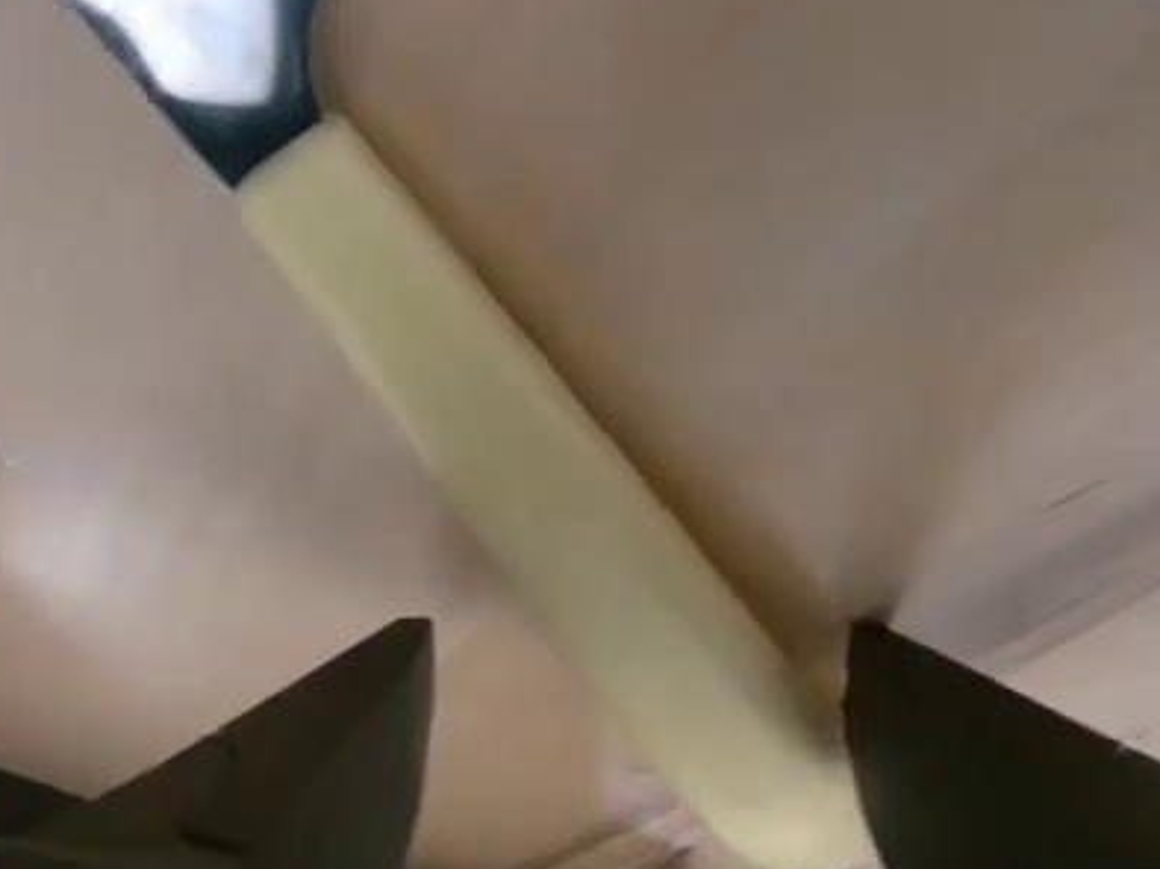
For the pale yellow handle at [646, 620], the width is 1.5 centimetres.
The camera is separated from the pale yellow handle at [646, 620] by 9.2 centimetres.
